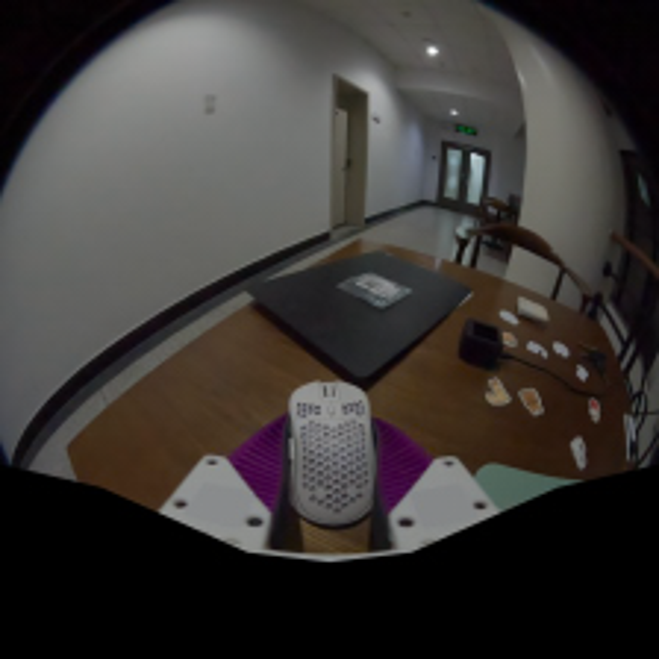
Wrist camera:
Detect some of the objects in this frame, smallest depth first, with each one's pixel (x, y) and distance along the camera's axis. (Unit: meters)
- purple round mat: [257, 460]; 0.101 m
- green mat: [507, 486]; 0.142 m
- sticker: [531, 401]; 0.215 m
- sticker: [495, 395]; 0.228 m
- black cube device: [481, 345]; 0.257 m
- clear plastic packet: [378, 289]; 0.382 m
- wooden chair: [531, 242]; 0.861 m

